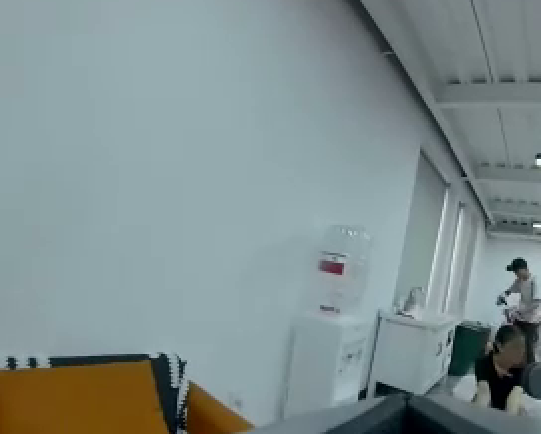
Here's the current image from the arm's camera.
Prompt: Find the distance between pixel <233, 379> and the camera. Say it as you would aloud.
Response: one hundred forty-one centimetres

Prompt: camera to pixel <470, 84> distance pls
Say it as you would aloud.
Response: two hundred twenty-seven centimetres

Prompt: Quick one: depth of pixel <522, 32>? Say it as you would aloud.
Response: one hundred fifty-two centimetres

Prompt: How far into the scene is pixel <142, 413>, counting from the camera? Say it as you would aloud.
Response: ninety centimetres

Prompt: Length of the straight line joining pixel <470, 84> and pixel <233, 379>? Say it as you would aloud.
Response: two hundred ninety-seven centimetres

